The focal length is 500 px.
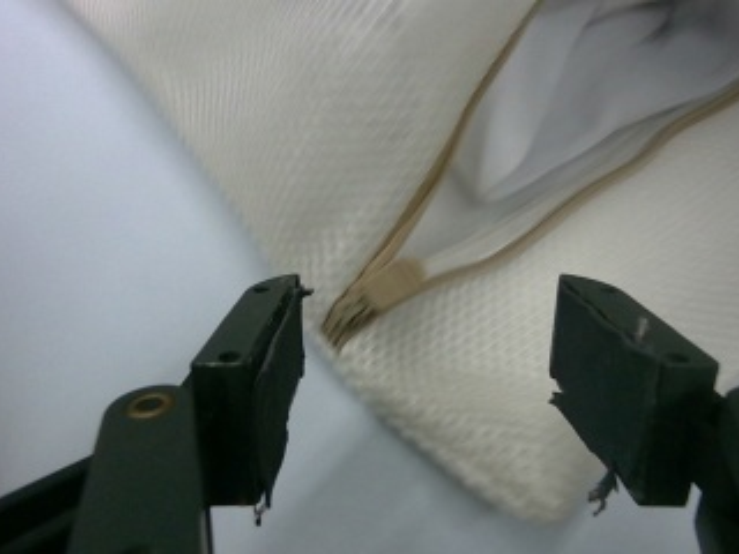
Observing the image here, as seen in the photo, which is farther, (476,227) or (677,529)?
(476,227)

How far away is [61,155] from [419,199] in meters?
0.150

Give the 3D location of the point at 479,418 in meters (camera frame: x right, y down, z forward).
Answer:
(0.031, 0.040, 0.140)

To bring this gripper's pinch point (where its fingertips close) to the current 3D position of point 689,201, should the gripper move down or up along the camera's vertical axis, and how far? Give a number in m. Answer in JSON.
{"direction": "up", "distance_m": 0.035}

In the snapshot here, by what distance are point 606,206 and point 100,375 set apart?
0.580 feet

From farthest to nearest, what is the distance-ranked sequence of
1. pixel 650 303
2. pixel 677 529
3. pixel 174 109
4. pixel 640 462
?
pixel 174 109, pixel 650 303, pixel 677 529, pixel 640 462

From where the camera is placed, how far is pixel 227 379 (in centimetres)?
7.2

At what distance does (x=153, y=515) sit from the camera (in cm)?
5.3

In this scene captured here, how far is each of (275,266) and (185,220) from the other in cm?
4.2

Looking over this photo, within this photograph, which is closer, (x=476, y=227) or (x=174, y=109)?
(x=476, y=227)

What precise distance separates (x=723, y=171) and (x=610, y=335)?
0.151 meters

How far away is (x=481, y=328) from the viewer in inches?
6.06

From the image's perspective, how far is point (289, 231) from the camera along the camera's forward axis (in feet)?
0.556

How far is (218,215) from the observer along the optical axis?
0.187m

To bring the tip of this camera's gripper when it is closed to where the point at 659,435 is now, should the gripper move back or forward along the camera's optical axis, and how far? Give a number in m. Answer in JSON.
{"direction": "back", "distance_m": 0.045}

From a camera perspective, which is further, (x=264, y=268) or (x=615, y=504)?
(x=264, y=268)

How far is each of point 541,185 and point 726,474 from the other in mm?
125

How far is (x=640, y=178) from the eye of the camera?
0.183 meters

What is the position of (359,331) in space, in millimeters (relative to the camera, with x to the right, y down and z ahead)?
(-3, 17, 153)

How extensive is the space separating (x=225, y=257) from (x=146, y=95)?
3.89 inches

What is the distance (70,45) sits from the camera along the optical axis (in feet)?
0.811

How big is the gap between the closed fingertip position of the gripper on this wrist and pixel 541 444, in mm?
54

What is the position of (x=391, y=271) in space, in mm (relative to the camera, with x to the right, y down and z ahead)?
(7, -2, 152)

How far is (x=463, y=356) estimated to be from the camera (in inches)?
5.92

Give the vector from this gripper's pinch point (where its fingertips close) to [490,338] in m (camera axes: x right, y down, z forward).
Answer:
(0.023, 0.011, 0.039)

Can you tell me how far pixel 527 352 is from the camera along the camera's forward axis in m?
0.149

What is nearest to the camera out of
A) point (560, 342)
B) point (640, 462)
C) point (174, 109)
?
point (640, 462)
